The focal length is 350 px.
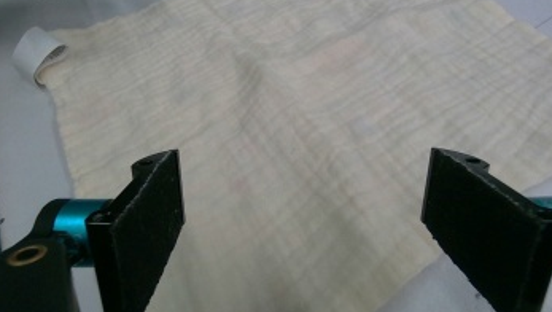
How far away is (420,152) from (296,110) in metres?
0.071

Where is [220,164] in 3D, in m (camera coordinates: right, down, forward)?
(-0.030, 0.005, 0.185)

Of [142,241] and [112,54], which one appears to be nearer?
[142,241]

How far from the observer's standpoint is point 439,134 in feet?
0.597

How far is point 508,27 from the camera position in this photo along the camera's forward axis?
0.753ft

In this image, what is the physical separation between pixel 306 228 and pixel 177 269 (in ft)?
0.198

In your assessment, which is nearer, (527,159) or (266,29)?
(527,159)

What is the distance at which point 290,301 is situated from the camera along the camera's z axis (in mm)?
139

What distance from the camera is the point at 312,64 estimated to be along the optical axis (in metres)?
0.228

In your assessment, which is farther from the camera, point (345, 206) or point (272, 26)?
point (272, 26)

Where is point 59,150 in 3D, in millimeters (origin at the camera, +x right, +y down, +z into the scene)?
(-132, -3, 206)

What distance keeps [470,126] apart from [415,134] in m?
0.029

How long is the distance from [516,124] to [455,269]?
9.0 centimetres

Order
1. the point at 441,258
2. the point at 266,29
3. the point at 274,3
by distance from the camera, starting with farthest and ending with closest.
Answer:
the point at 274,3 → the point at 266,29 → the point at 441,258

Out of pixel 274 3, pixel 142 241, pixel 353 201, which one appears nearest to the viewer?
pixel 142 241

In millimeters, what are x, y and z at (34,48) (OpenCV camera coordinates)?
(-182, -81, 253)

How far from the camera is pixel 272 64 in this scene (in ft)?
0.762

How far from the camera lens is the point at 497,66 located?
209 millimetres

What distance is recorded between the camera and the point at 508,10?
24.2cm

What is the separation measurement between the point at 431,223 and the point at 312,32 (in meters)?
0.186

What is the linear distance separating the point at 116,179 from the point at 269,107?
0.313 ft

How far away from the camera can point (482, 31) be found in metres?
0.231

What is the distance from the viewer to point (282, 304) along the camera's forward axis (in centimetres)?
13.8
